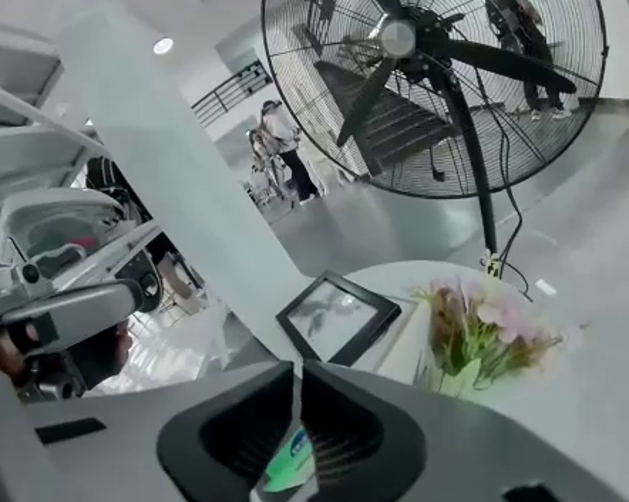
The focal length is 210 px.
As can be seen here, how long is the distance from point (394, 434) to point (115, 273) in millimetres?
963

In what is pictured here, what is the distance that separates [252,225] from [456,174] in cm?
62.0

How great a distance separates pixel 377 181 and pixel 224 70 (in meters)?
6.398

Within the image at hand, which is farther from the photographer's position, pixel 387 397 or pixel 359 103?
pixel 359 103

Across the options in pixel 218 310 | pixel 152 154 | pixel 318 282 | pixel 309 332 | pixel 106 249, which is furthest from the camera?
pixel 218 310

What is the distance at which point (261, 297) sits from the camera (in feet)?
2.332

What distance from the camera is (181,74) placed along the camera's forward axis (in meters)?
4.195

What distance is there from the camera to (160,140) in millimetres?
466

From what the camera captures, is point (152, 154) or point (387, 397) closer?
point (387, 397)

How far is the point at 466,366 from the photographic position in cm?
15.9

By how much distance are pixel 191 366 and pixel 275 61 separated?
3.193 ft

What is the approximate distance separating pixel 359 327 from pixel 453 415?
17.5 cm

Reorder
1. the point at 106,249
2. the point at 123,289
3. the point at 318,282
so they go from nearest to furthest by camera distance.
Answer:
the point at 123,289 → the point at 318,282 → the point at 106,249

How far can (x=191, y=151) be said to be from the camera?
0.506 metres

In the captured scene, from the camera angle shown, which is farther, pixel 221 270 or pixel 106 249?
pixel 221 270

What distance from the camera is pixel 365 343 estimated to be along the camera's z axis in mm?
206

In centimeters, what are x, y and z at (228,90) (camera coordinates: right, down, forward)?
(-215.0, -413.7, 451.0)

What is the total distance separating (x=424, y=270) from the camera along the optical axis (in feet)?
1.113

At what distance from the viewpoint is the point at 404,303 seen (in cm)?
22.9

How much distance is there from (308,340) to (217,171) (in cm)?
55.4

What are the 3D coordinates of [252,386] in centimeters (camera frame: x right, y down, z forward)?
(-2.4, 5.3, 7.4)

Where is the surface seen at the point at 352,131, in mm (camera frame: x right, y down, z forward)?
(109, -338, 562)

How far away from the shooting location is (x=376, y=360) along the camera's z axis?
19.1cm
